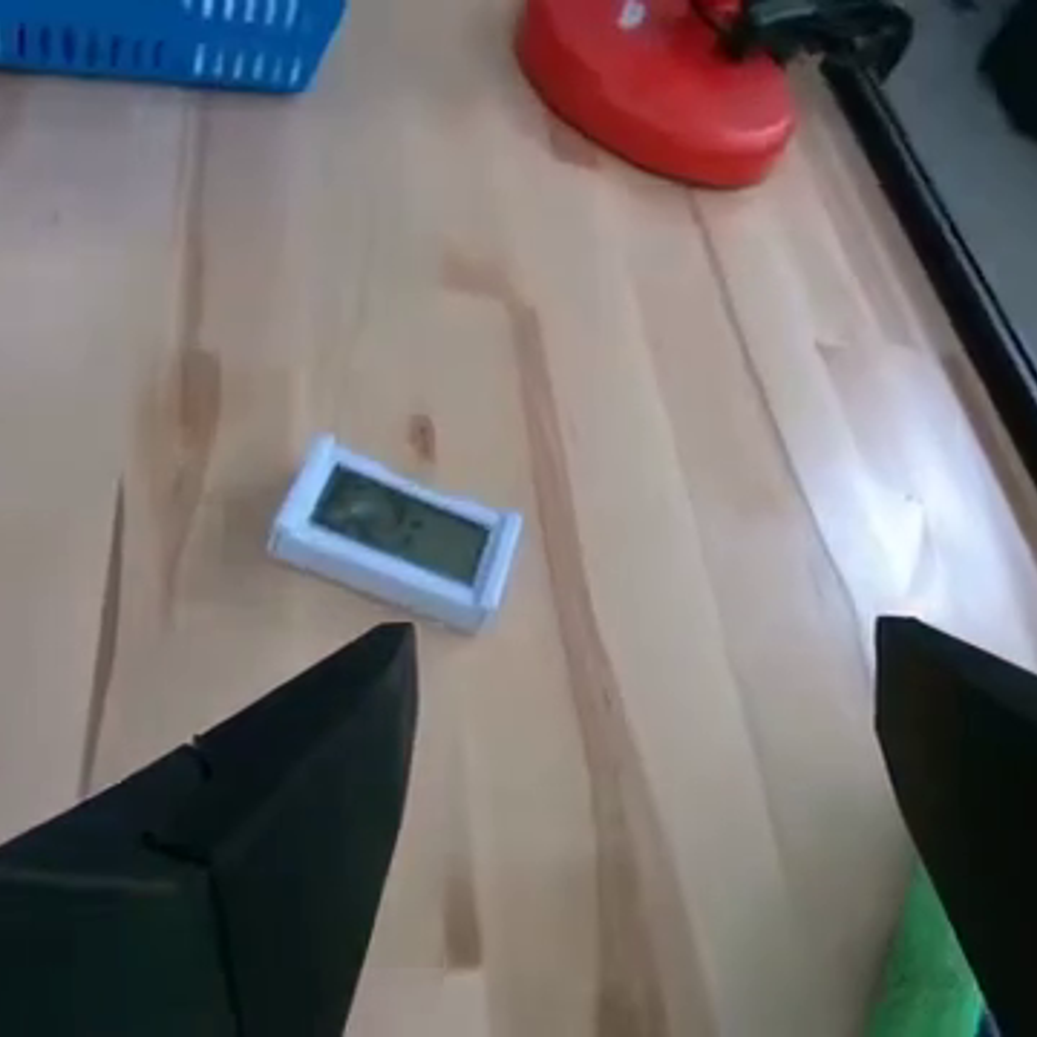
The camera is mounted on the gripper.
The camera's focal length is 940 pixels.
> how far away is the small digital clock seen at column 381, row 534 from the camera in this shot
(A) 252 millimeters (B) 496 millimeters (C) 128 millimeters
(A)
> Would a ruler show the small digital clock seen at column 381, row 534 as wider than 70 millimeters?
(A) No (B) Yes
(A)
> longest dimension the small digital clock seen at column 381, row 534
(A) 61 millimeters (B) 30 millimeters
(A)
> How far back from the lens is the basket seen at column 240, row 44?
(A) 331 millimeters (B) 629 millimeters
(A)
